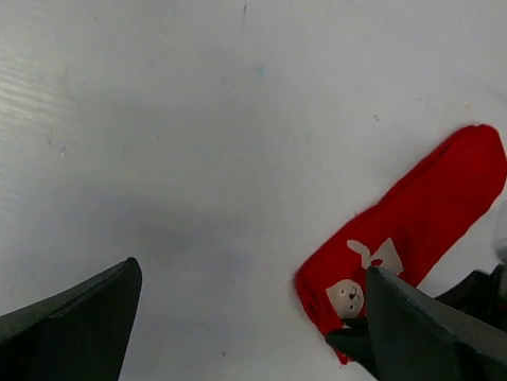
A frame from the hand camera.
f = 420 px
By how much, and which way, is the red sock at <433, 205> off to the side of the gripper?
Approximately 0.145 m to the right.

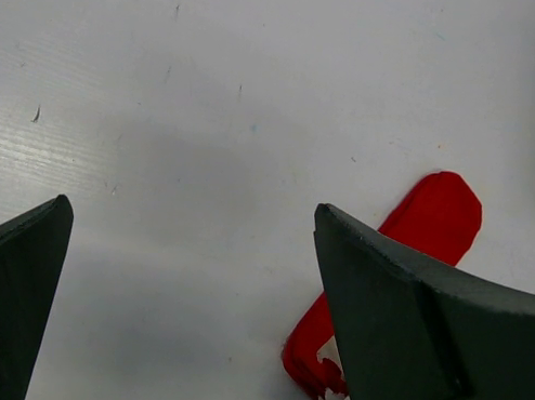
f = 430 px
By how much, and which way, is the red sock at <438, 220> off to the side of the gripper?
Approximately 0.227 m to the right.

